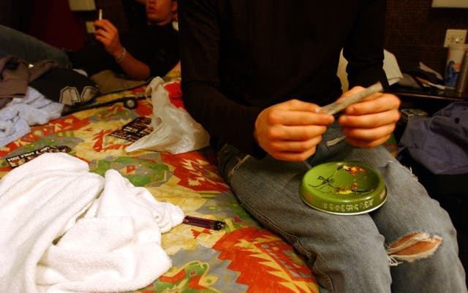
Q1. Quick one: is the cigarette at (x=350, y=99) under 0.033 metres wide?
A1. Yes.

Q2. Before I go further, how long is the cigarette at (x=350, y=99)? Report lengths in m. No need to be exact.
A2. ~0.11 metres.

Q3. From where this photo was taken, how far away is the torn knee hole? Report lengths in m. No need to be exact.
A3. ~0.81 metres.

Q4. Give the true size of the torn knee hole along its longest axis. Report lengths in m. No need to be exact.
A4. ~0.09 metres.

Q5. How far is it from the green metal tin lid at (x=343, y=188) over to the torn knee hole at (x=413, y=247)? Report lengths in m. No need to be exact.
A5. ~0.15 metres.

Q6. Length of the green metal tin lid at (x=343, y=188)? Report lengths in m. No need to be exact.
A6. ~0.15 metres.

